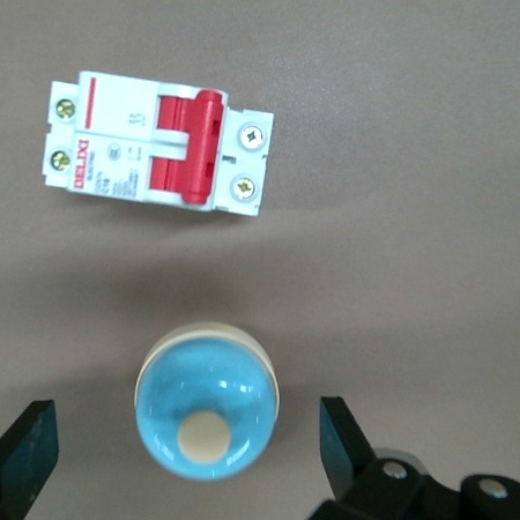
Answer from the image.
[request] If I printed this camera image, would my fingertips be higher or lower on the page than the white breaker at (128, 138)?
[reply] lower
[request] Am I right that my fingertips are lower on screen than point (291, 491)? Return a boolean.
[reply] false
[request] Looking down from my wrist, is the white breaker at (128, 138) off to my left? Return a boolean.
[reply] true
